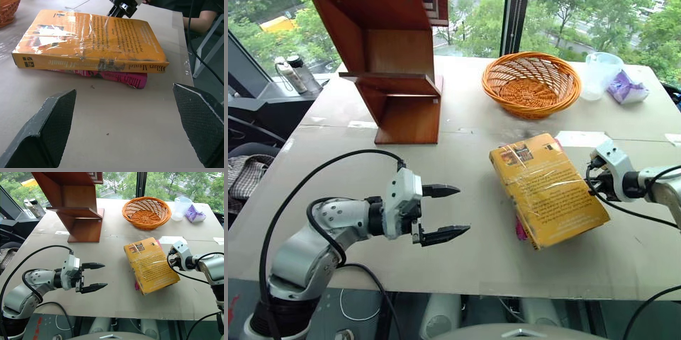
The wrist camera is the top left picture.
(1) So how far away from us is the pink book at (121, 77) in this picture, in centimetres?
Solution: around 21.3 cm
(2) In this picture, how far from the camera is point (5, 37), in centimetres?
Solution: around 27.3 cm
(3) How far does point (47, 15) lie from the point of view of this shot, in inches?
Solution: around 10.1 in
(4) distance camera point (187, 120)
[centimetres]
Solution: around 8.1 cm
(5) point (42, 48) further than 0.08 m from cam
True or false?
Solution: true
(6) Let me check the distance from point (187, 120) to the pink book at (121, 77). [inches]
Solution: around 5.5 in
